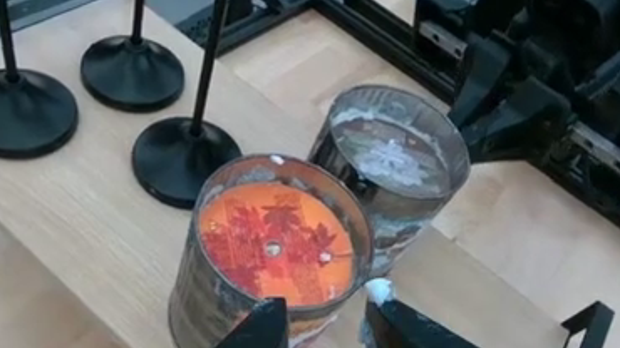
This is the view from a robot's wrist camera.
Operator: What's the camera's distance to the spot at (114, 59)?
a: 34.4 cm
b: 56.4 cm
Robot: a
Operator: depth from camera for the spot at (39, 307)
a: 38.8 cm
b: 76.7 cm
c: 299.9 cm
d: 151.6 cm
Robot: a
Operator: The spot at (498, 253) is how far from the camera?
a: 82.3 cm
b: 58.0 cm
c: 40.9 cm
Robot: b
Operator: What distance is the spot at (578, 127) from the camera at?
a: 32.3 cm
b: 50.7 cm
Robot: a
